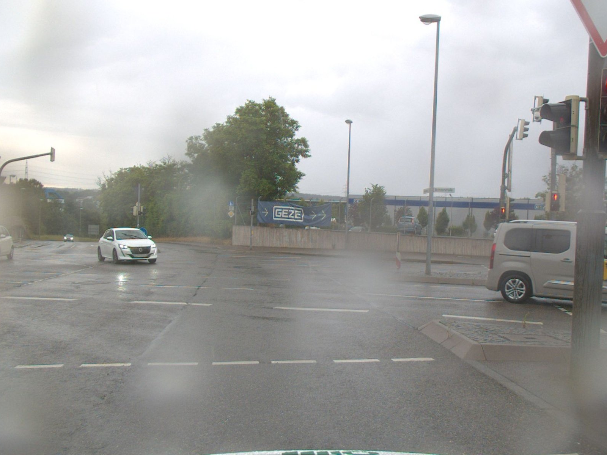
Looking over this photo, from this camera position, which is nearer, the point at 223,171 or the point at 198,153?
the point at 223,171

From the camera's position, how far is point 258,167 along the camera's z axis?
160ft

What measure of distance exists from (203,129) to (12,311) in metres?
47.4

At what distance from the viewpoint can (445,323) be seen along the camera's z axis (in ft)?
29.2

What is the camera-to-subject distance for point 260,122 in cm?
4685

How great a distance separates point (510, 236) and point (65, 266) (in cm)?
1678

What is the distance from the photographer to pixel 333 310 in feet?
37.5

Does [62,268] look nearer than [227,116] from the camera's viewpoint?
Yes

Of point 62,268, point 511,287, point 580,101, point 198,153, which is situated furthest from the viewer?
point 198,153

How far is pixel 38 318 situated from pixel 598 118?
871 centimetres

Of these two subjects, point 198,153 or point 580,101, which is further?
point 198,153

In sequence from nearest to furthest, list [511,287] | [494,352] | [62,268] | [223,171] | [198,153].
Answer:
1. [494,352]
2. [511,287]
3. [62,268]
4. [223,171]
5. [198,153]

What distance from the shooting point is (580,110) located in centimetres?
626

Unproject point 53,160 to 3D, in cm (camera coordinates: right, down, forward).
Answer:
(-1693, -430, 4136)

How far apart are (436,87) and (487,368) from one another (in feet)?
47.1

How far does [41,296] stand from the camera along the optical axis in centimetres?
1352

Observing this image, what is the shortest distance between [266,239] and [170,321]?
34672mm

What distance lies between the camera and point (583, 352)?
639cm

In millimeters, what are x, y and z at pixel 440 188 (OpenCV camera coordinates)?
(4429, -1206, 19876)

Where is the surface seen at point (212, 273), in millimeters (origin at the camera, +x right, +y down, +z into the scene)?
(-2968, 1446, 19971)

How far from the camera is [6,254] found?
2734 centimetres

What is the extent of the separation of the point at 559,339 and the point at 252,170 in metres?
41.2

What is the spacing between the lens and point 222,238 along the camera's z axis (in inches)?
2140
